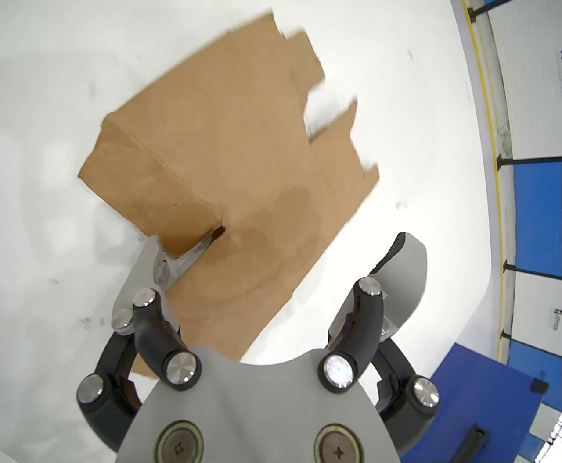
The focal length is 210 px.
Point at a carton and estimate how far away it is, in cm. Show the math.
Position in the image: (246, 174)
Endpoints: (164, 74), (308, 272)
Apparent size = sqrt((308 - 164)^2 + (272 - 74)^2) = 245 px
Real size: about 15.8 cm
Depth = focal length * real size / apparent size = 210 * 15.8 / 245 = 13.5 cm
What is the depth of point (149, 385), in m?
0.124
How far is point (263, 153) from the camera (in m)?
0.140
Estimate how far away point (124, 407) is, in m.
0.061
